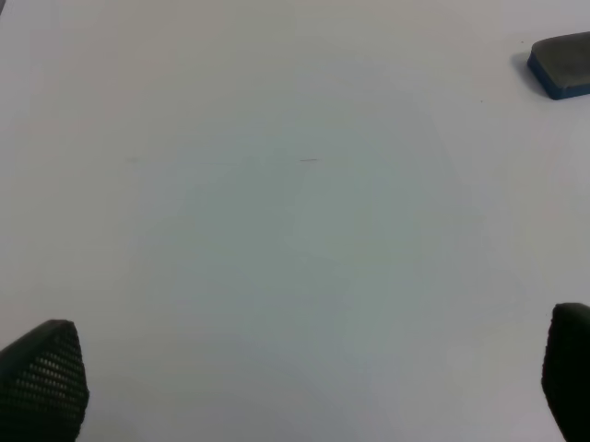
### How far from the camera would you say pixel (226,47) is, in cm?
About 53.6 centimetres.

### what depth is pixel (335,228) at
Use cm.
About 41.9 centimetres.

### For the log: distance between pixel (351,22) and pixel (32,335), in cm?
About 50.8 centimetres.

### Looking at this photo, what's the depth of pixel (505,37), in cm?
About 54.1 centimetres.

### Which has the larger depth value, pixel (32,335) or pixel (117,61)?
Pixel (117,61).

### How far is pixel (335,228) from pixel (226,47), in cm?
About 22.8 centimetres.

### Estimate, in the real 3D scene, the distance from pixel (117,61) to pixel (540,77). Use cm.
About 38.2 centimetres.

